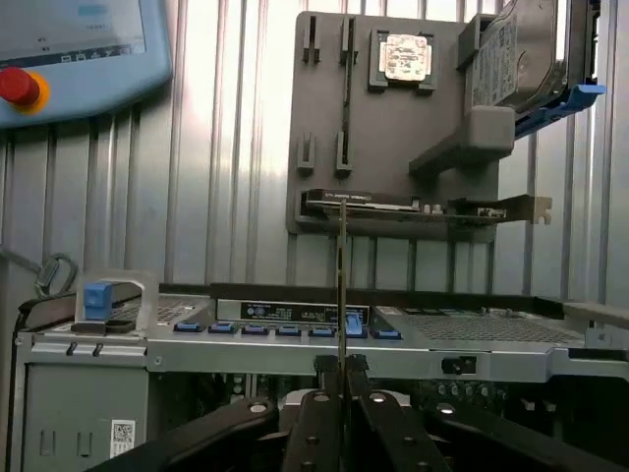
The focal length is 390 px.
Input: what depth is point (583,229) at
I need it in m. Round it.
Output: 0.39 metres
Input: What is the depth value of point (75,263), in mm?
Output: 369 millimetres
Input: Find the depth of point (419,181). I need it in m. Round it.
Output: 0.38 metres
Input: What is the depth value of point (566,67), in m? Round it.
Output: 0.23 metres
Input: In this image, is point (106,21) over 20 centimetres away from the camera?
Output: yep
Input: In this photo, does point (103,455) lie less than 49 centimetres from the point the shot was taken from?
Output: yep
